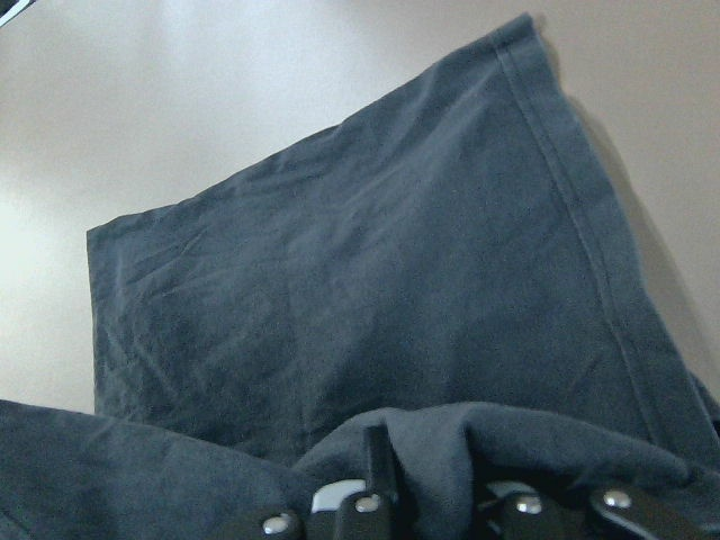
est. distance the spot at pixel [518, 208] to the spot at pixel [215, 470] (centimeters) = 18.6
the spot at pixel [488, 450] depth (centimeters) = 13.5
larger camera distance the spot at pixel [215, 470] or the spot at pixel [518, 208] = spot at pixel [518, 208]
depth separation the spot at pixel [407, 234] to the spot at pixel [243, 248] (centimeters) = 6.2
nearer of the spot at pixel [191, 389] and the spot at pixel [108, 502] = spot at pixel [108, 502]
